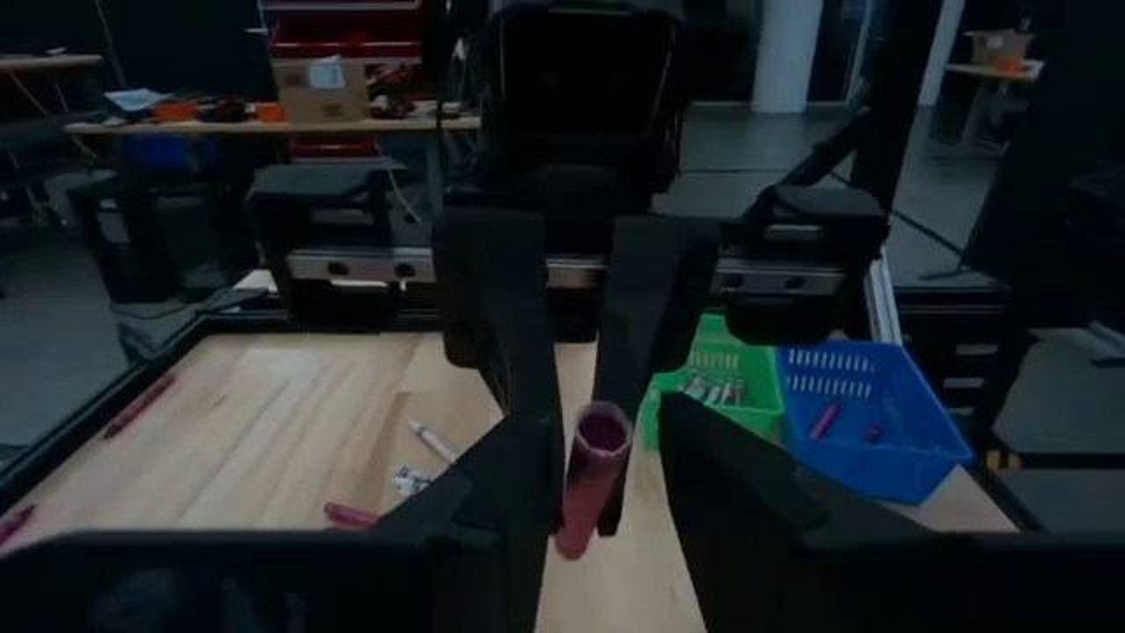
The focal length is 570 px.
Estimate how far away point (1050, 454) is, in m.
1.644
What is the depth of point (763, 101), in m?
5.325
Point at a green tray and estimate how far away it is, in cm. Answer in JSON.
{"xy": [725, 359], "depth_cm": 55.6}
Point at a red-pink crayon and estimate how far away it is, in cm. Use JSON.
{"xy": [603, 433], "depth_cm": 10.6}
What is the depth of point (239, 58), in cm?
342.4
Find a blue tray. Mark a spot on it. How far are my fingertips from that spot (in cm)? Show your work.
Where the fingertips would meet: at (618, 421), depth ≈ 11.0 cm
Blue tray: at (872, 449), depth ≈ 38.0 cm
Forward = object depth - fingertip depth = 38.0 - 11.0 = 27.0 cm
Right of the fingertips ≈ 19.6 cm
Down from the fingertips ≈ 6.7 cm
Distance = sqrt(forward^2 + right^2 + down^2) = sqrt(27.0^2 + 19.6^2 + 6.7^2) = 34.0 cm
